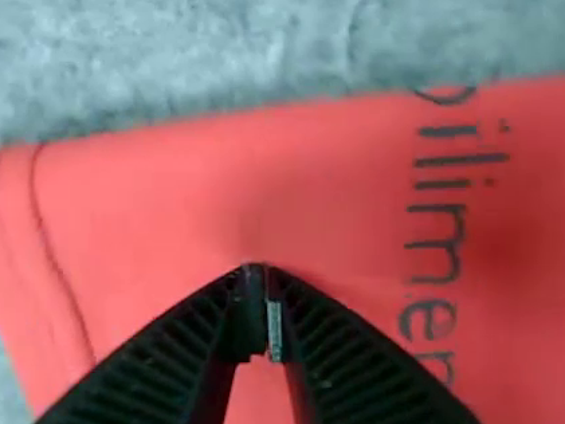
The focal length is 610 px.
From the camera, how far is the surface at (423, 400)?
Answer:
about 0.092 m
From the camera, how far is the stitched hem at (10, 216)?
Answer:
about 0.115 m
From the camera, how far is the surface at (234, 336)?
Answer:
about 0.117 m
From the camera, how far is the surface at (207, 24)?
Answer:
about 0.111 m
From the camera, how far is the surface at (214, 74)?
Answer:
about 0.115 m
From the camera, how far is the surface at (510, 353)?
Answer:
about 0.131 m
